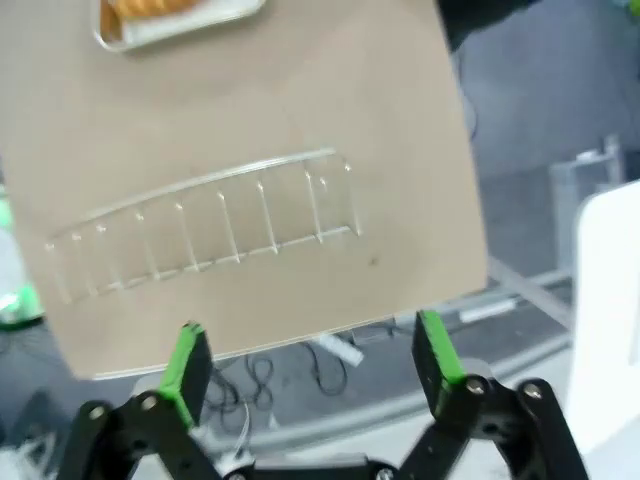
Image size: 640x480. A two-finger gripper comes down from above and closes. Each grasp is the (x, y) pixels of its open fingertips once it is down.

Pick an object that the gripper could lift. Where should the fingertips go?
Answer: [[198, 14], [200, 38]]

